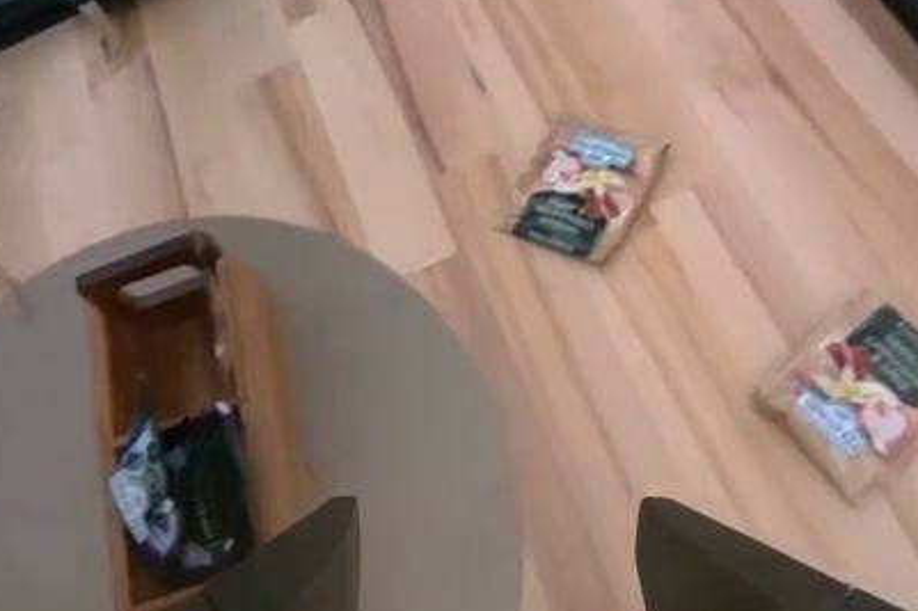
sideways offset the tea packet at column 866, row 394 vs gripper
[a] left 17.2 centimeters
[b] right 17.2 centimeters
b
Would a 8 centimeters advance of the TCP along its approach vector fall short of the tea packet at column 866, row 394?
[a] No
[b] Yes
b
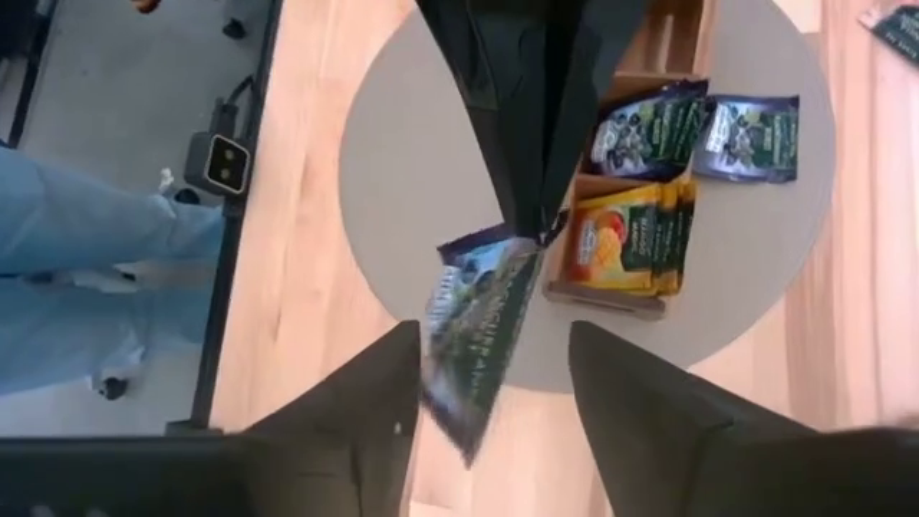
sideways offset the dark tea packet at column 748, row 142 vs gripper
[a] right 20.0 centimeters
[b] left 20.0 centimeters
a
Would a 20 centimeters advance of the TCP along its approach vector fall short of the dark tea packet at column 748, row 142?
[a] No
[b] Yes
b
